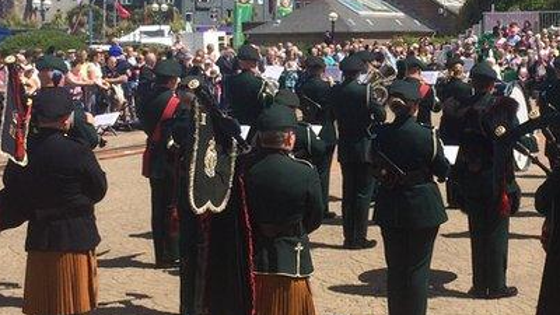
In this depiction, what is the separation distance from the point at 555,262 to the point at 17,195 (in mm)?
3618

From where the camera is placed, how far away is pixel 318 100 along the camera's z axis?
513 inches

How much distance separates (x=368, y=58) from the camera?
1315 centimetres

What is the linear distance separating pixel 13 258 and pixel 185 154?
12.3ft

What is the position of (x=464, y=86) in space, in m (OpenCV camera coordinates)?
(1.75, -0.68, 10.95)

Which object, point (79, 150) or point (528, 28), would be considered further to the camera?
point (528, 28)

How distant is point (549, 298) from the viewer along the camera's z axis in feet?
19.4

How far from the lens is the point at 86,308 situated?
299 inches

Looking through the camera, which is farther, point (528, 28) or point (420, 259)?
point (528, 28)

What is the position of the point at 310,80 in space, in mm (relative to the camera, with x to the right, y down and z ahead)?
(347, -879, 13299)

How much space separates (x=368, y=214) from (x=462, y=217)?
142 cm

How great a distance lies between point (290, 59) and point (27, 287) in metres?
22.2

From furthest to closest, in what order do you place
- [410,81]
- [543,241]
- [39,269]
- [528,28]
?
1. [528,28]
2. [410,81]
3. [39,269]
4. [543,241]

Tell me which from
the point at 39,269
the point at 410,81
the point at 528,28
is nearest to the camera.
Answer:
the point at 39,269

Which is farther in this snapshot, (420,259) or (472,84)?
(472,84)

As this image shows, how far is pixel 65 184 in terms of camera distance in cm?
757

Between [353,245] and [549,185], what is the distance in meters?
6.87

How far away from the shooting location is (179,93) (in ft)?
35.2

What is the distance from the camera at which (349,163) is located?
12.6 meters

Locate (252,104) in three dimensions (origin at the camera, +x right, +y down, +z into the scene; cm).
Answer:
(-27, -53, 1167)

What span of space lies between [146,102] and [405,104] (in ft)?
9.61

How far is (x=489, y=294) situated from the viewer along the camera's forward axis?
1019cm

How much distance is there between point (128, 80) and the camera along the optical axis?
27.6m
